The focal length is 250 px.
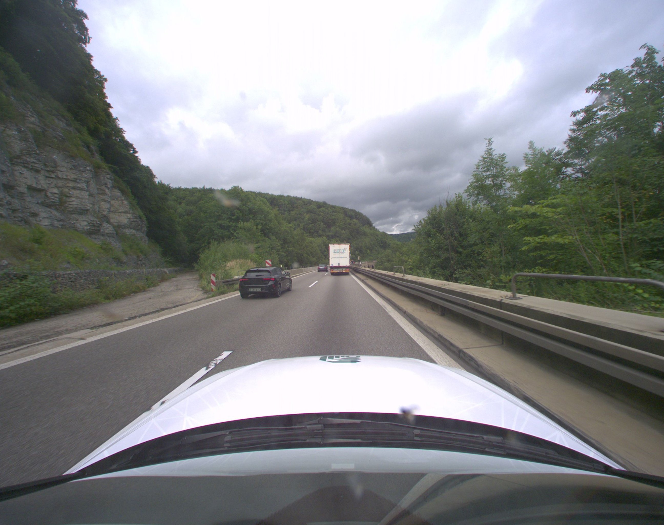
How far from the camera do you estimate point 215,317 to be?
303 inches

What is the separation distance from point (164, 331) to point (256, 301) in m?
4.60

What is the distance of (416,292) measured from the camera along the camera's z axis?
7.82 metres

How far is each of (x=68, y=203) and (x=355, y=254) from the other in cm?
3375

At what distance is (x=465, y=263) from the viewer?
49.0 ft

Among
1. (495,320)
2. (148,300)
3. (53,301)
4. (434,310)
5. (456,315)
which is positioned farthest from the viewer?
(148,300)

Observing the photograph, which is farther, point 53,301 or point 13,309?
point 53,301

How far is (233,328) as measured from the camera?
6.22 m

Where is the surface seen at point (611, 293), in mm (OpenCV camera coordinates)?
(7700, 895, 6953)

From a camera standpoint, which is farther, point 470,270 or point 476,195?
point 470,270

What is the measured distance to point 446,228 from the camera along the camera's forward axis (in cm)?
1515

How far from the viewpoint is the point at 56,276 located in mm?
10547

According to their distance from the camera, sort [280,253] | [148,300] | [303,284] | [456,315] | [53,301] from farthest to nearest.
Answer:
1. [280,253]
2. [303,284]
3. [148,300]
4. [53,301]
5. [456,315]

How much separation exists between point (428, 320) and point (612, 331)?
3770mm

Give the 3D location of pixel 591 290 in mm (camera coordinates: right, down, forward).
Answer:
(7703, 874, 7498)

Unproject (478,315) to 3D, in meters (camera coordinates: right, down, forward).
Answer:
(2.49, 0.94, 4.36)

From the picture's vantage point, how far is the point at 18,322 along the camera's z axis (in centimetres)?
779

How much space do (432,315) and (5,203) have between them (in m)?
27.7

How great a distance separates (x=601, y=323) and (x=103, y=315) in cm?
1286

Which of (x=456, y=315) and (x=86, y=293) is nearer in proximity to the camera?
(x=456, y=315)

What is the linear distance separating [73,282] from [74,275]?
0.39 m

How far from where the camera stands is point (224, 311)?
29.5 ft

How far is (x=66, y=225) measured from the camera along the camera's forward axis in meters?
26.4
